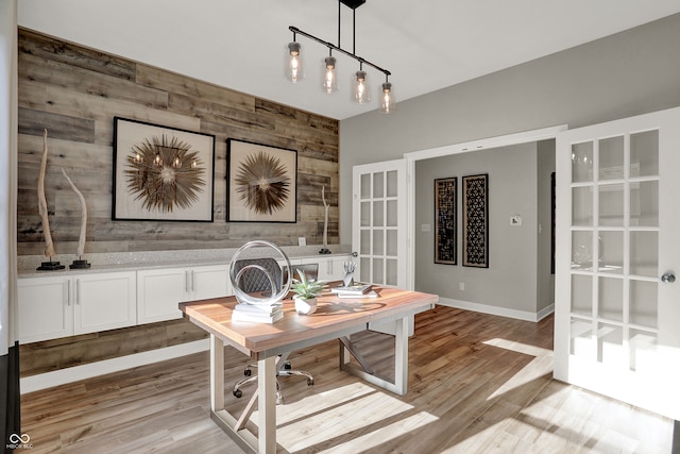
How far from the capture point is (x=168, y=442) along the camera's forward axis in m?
2.12

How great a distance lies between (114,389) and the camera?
2805 mm

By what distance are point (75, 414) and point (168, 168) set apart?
2.16 meters

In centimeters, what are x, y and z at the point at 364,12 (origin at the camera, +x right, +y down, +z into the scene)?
(18, -154, 257)

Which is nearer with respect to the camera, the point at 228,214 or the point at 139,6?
the point at 139,6

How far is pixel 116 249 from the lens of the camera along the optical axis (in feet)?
10.7

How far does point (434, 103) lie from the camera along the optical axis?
401 centimetres

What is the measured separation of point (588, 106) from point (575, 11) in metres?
0.76

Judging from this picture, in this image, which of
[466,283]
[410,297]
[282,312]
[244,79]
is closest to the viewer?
[282,312]

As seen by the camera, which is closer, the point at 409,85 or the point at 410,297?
the point at 410,297

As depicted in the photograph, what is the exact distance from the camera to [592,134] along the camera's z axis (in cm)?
279

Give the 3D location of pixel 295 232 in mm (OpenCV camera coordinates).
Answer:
(-575, 69, 4676)

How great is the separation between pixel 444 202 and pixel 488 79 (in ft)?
8.05

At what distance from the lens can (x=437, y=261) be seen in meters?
5.86

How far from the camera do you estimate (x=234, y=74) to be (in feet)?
11.9

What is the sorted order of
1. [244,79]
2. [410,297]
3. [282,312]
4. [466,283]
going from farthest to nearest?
1. [466,283]
2. [244,79]
3. [410,297]
4. [282,312]

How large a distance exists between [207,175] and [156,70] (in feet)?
3.61

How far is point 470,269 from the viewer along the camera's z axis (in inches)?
216

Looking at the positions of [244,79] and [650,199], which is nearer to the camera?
[650,199]

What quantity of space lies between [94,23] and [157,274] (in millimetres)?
2023

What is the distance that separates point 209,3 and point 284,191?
2328mm

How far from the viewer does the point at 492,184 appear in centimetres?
525

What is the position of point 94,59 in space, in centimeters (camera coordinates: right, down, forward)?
(-216, -148, 315)
